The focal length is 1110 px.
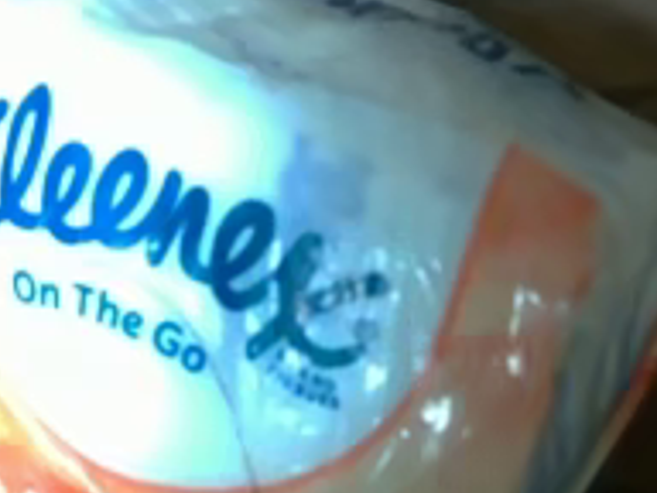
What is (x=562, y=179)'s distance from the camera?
0.066 metres

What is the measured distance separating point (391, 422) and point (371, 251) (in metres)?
0.010

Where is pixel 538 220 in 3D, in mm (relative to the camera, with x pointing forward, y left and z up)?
(65, -12, 1)

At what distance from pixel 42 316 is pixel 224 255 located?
1.4cm

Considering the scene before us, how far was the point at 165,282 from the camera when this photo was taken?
67mm

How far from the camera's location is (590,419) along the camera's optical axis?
0.233 feet

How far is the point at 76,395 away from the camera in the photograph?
0.071m

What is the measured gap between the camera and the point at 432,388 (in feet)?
0.217

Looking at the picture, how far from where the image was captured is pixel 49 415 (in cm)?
7.2

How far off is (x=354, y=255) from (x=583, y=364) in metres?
0.016

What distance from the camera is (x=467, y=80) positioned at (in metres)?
0.069

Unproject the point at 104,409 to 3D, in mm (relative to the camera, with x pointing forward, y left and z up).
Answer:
(70, 14, -10)

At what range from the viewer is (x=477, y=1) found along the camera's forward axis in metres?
0.081

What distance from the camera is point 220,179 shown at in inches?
2.59

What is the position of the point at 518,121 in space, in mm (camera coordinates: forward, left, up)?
(67, -11, 7)
